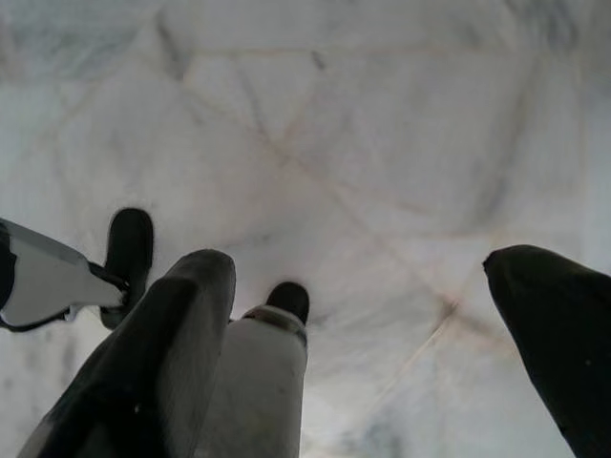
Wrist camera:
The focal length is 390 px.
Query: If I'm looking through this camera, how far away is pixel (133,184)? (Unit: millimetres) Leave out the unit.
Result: 652
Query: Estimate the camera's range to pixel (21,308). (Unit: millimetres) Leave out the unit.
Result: 362
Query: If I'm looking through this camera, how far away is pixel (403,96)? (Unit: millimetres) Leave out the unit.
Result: 632
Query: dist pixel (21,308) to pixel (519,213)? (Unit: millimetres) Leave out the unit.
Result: 692
